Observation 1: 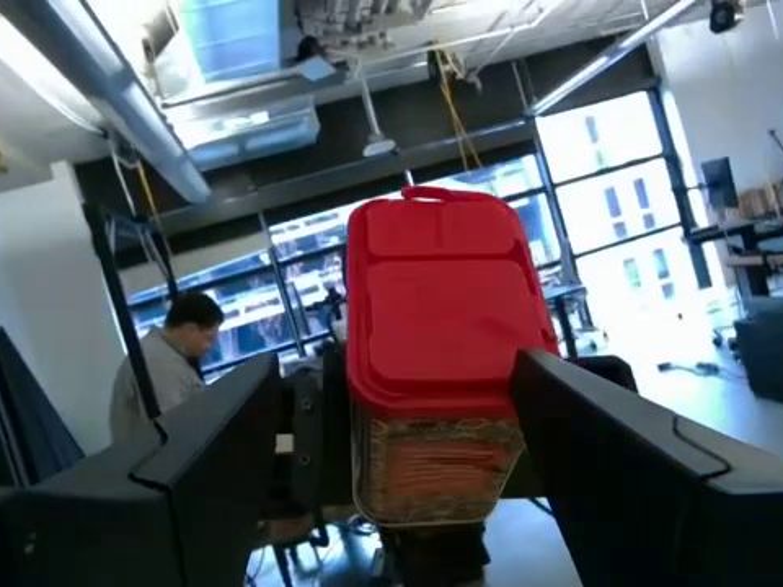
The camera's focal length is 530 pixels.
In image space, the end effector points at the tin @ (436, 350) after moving up.
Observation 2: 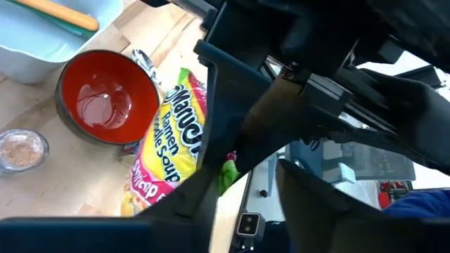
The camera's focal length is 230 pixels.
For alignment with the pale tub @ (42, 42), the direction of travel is left.
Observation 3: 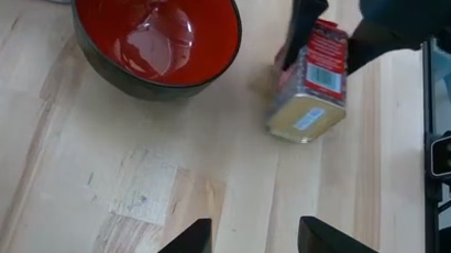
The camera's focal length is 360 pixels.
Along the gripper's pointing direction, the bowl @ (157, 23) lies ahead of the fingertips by nineteen centimetres.
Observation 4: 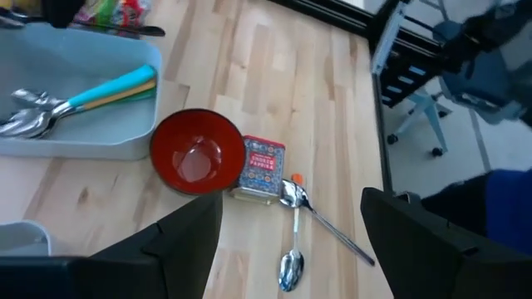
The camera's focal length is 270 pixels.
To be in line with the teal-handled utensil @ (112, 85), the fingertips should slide twenty-one centimetres to the left.
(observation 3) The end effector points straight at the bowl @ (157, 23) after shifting six centimetres to the left and seven centimetres up.
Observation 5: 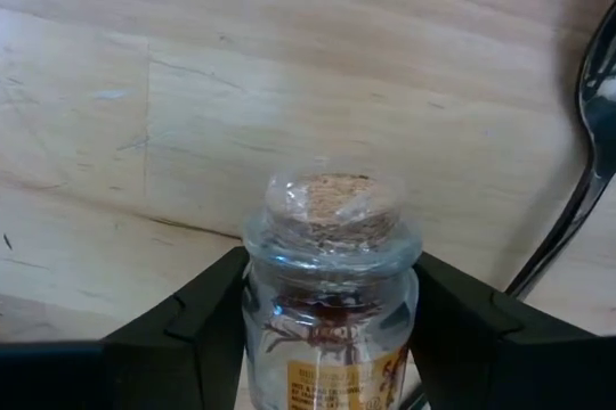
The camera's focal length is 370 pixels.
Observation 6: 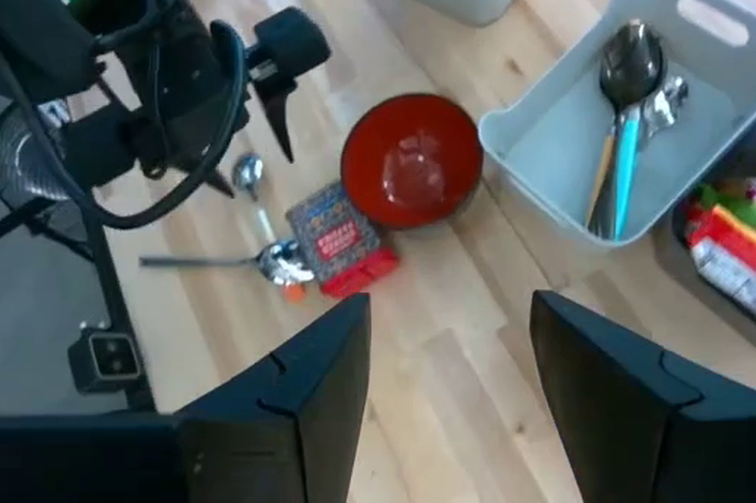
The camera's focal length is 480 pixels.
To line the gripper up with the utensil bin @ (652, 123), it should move nineteen centimetres to the right and one centimetre up.
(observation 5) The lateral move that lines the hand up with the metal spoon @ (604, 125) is six centimetres to the right.
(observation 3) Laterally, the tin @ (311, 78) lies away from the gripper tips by six centimetres to the right.
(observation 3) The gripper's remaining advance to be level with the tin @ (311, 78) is eighteen centimetres.
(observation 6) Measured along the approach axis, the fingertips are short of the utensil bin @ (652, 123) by thirty-one centimetres.
